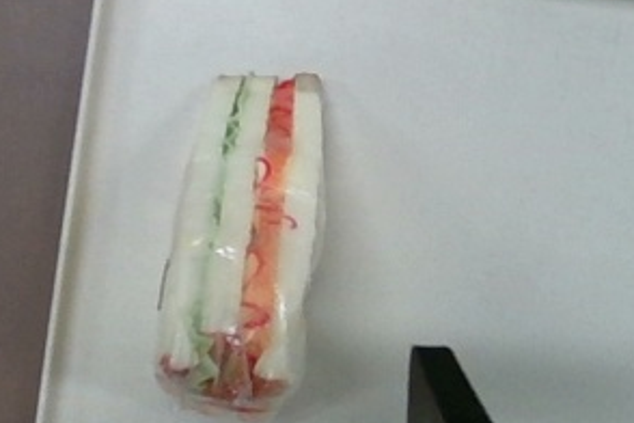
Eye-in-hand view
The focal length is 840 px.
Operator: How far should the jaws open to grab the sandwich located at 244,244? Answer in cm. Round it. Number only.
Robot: 6
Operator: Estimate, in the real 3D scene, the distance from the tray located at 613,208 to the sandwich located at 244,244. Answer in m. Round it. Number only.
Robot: 0.16
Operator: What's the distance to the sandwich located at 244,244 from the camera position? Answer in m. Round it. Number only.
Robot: 0.32
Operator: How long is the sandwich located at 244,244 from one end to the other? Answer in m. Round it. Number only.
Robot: 0.14
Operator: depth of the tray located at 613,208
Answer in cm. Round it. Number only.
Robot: 36
